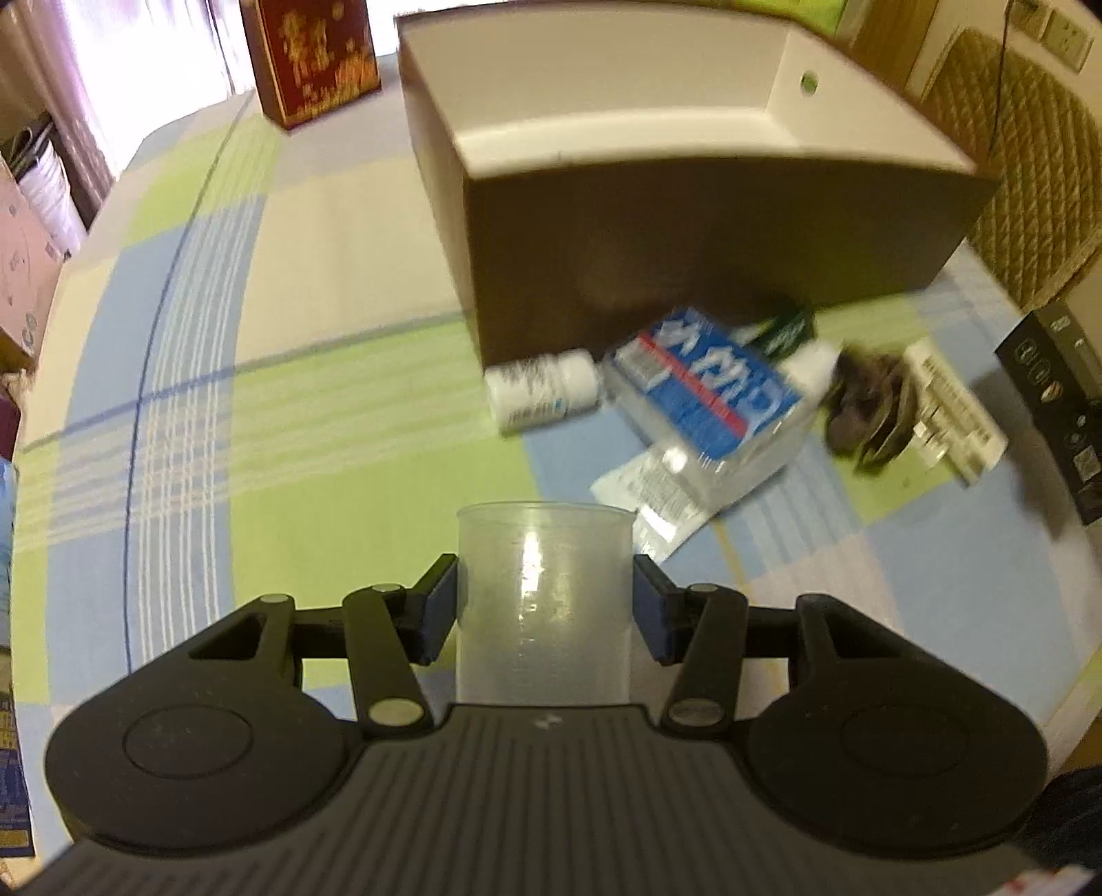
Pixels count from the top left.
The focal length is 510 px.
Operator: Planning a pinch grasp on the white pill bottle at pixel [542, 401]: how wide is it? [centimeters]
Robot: Around 3.0 centimeters across.
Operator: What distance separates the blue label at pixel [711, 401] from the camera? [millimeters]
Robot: Somewhere near 196 millimeters.
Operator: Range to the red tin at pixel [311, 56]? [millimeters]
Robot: The red tin at pixel [311, 56] sits about 312 millimeters away.
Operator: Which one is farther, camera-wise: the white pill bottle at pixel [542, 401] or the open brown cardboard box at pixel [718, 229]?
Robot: The farther one is the white pill bottle.
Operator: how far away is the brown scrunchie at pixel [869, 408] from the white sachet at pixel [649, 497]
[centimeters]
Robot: Around 11.4 centimeters, point to point.
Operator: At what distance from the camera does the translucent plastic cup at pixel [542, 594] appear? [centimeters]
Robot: 11.8 centimeters, roughly.
